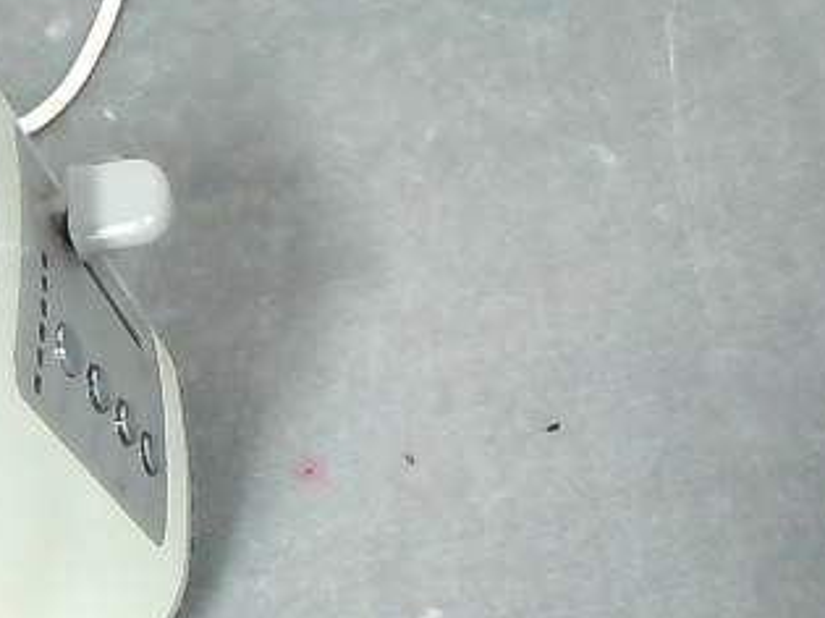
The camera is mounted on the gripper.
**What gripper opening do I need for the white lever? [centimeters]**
2.8

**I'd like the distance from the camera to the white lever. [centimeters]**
32.1

